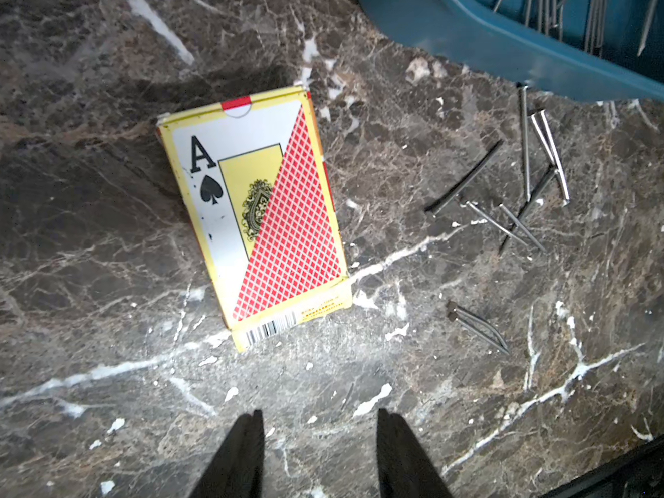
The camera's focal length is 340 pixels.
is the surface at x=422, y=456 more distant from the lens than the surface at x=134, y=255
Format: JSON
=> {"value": false}
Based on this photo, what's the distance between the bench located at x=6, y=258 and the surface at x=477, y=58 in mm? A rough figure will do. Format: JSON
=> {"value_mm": 237}
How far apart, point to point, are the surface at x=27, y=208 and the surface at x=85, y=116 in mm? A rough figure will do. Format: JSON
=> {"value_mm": 42}
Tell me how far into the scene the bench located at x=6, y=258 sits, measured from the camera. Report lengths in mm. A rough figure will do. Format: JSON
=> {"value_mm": 133}
